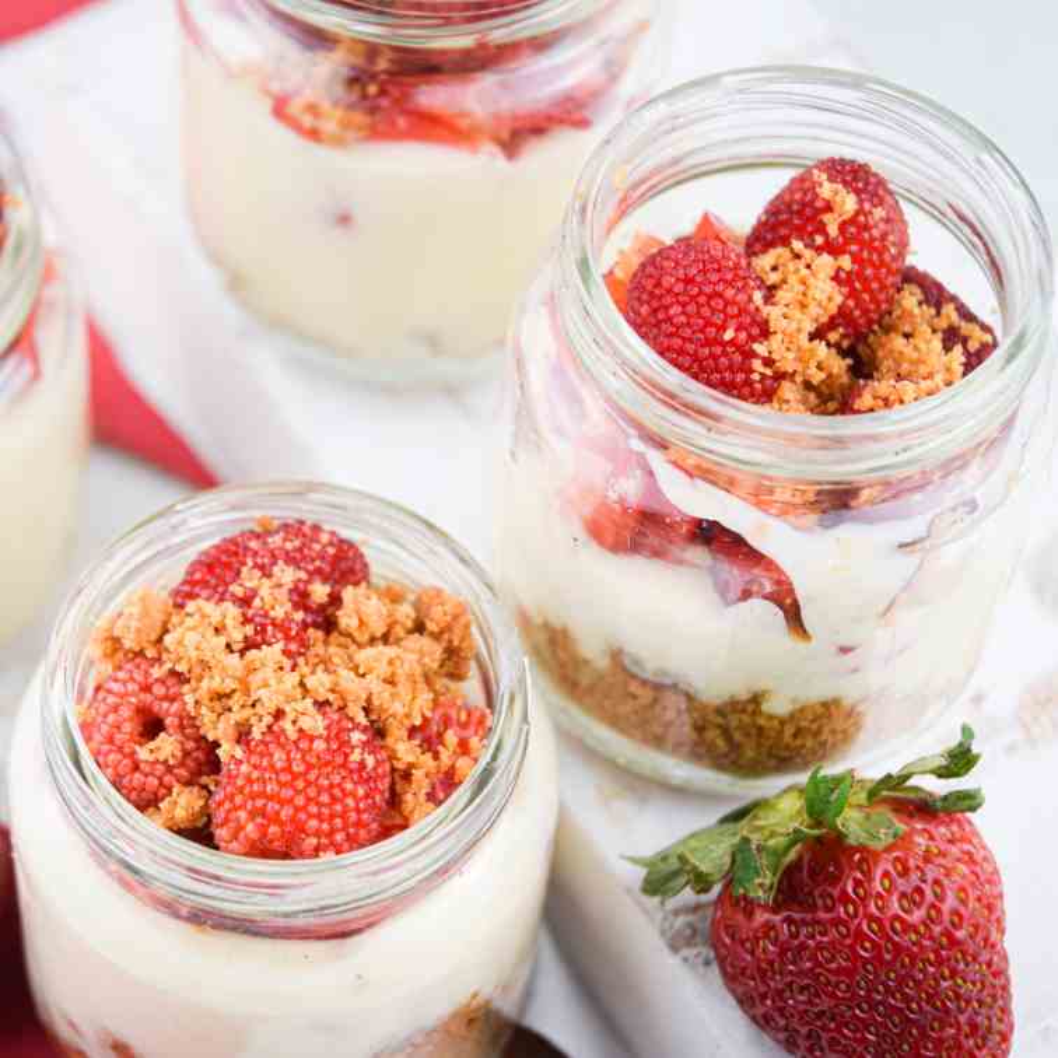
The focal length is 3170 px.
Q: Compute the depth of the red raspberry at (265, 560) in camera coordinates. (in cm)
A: 42.5 centimeters.
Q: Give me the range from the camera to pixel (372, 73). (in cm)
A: 46.3 centimeters.
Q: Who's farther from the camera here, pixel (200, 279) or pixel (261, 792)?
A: Pixel (200, 279).
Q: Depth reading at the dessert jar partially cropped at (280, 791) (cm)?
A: 40.2 centimeters.
